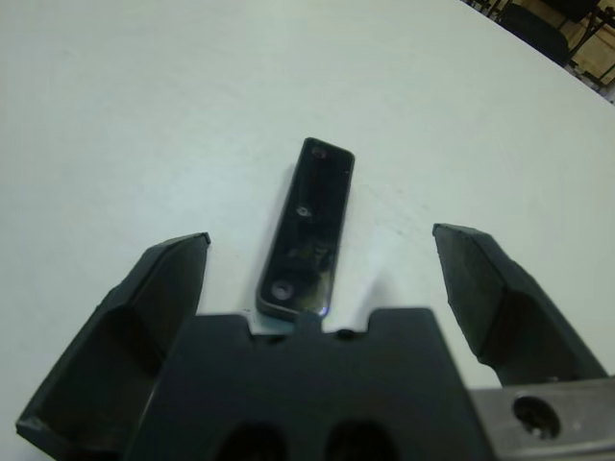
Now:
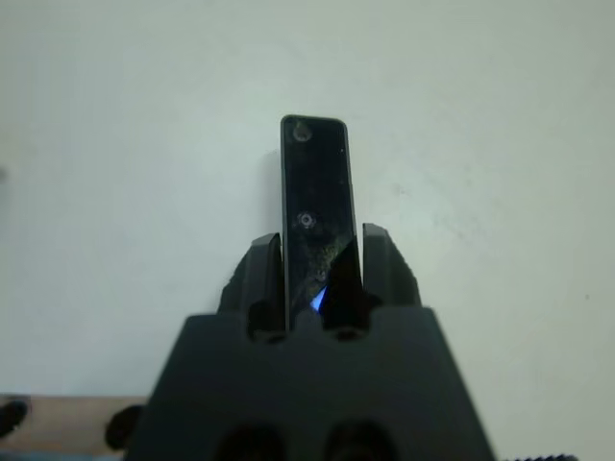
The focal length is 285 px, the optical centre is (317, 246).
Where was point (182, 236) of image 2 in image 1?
[120, 244]
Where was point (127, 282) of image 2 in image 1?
[53, 295]
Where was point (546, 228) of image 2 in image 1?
[470, 225]
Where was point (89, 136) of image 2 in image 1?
[20, 151]
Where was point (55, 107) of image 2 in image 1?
out of view
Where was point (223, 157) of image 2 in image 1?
[167, 169]
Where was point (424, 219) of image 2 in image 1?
[367, 220]
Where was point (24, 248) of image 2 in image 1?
out of view
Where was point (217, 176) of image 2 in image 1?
[161, 186]
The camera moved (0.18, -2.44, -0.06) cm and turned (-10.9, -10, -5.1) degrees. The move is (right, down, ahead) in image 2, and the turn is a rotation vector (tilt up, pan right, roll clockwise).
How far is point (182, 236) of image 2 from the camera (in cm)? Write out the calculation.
In image 1: (120, 244)
Lens distortion: small
Corrected for the turn = (120, 244) rotated by (10.9, 10, 5.1) degrees = (186, 178)
Parallax in y = 178 - 236 = -58 px
Pixels from centre = 178 - 246 = -68 px
Depth = (focal length · move down - pixels from centre · move ahead) / parallax = (285 · (-2.44) - (-68) · (-0.06)) / (-58) = (-695.4 - 4.08) / (-58) = -699.48 / (-58) = 12.1 cm
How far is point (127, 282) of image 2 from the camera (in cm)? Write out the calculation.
In image 1: (53, 295)
Lens distortion: small
Corrected for the turn = (53, 295) rotated by (10.9, 10, 5.1) degrees = (134, 219)
Parallax in y = 219 - 282 = -63 px
Pixels from centre = 219 - 246 = -27 px
Depth = (focal length · move down - pixels from centre · move ahead) / parallax = (285 · (-2.44) - (-27) · (-0.06)) / (-63) = (-695.4 - 1.62) / (-63) = -697.02 / (-63) = 11.1 cm
